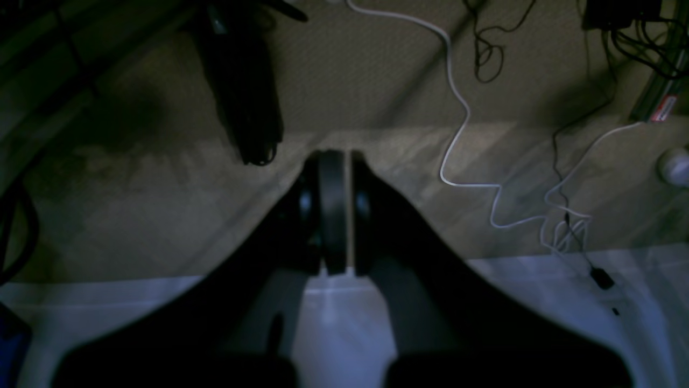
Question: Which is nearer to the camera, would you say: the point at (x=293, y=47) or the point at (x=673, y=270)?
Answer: point at (x=293, y=47)

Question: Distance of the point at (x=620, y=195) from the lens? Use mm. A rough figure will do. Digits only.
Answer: 1046

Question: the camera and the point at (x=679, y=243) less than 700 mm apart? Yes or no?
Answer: no

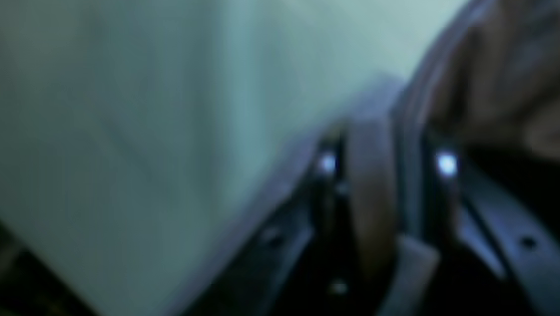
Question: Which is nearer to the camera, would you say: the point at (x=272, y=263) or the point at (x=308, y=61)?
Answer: point at (x=272, y=263)

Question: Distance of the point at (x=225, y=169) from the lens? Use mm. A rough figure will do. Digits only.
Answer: 303

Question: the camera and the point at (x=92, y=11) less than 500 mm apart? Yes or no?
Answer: yes

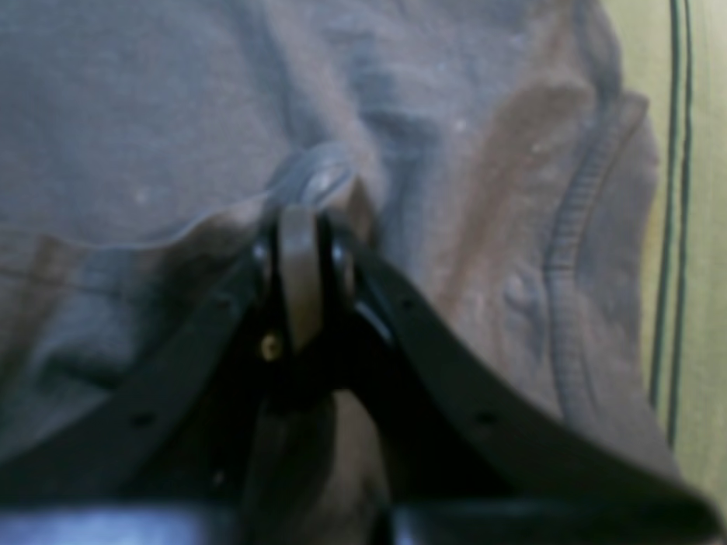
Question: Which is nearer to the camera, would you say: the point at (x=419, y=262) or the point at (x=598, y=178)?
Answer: point at (x=419, y=262)

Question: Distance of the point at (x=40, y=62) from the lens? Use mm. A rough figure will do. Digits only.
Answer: 144

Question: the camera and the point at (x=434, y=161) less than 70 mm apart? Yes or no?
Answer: no

